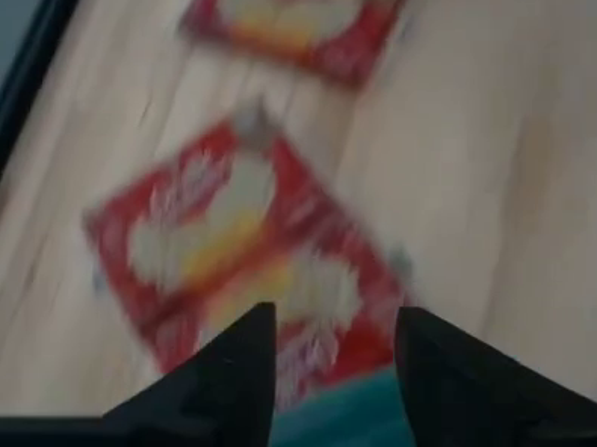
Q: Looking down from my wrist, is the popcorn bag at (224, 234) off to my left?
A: Yep
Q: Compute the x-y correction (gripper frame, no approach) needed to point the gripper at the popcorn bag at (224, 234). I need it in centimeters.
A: Left 6.0 cm / down 4.7 cm
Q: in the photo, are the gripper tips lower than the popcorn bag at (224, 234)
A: Yep
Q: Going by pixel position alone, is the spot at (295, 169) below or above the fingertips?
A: Above
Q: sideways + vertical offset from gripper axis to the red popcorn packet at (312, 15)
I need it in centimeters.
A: Left 0.2 cm / up 9.2 cm
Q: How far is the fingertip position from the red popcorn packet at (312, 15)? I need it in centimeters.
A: 31.1 cm
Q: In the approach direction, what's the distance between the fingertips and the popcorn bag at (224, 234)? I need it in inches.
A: 8.1 in
